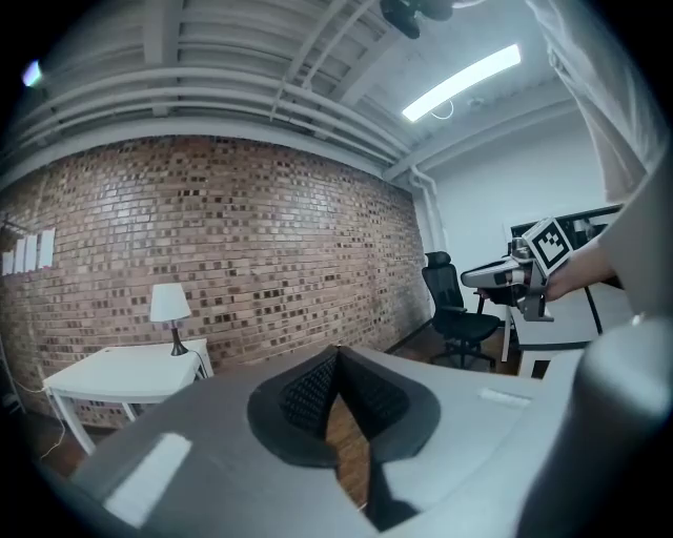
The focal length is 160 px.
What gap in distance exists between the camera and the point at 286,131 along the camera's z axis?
1.296 meters

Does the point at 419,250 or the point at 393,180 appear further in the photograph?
the point at 419,250

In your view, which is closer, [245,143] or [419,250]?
[245,143]

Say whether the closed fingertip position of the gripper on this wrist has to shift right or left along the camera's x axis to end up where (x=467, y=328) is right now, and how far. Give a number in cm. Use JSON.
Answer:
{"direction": "right", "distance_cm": 111.5}

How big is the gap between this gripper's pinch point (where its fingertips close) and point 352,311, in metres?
1.468

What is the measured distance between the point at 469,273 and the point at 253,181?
1.447 meters

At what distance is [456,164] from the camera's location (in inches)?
71.91

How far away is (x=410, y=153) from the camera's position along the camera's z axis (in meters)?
1.748

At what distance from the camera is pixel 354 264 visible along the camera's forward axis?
1604mm

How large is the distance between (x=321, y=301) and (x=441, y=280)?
125.1 centimetres

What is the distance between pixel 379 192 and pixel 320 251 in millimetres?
1318

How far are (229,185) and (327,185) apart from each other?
0.925m

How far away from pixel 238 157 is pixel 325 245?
109.0cm

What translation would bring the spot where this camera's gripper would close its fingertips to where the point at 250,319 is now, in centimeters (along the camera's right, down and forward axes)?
(-60.5, 30.2, 89.4)

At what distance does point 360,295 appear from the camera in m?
1.603

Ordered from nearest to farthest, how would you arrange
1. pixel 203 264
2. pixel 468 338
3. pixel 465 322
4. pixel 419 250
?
pixel 203 264 → pixel 468 338 → pixel 465 322 → pixel 419 250

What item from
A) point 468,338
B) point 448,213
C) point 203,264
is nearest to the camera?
point 203,264

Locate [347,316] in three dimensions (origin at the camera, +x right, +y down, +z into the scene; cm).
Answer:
(10.9, 45.6, 148.0)

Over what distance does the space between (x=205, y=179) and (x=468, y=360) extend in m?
2.907

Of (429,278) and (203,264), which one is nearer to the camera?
(203,264)

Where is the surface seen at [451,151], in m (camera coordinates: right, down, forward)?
(1.505, -1.539, 1.506)

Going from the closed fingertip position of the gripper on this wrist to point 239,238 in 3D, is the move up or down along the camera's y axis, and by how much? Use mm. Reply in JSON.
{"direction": "up", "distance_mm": 278}

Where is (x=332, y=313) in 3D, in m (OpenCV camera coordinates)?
(-0.030, 0.398, 1.389)

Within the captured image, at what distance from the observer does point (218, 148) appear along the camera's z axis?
0.930 meters

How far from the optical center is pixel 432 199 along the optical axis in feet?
7.046

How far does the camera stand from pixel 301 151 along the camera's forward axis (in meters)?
1.385

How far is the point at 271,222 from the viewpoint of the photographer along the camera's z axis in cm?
116.5
